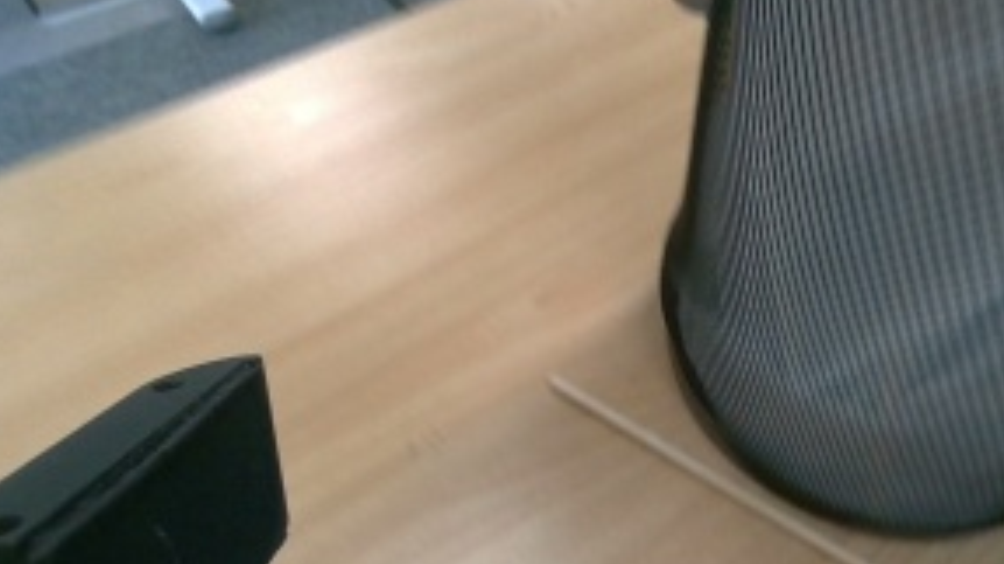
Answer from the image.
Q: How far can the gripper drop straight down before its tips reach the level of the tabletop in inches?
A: 6.8 inches
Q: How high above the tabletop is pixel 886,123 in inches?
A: 5.8 inches
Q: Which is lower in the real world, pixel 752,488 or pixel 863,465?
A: pixel 752,488
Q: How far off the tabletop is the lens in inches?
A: 10.5 inches
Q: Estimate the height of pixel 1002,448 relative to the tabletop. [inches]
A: 2.8 inches
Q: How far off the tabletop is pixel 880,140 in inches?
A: 5.6 inches
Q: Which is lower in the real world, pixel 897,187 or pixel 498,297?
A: pixel 498,297
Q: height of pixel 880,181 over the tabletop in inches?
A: 5.2 inches
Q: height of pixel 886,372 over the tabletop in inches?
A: 3.3 inches
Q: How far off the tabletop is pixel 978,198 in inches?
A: 5.5 inches
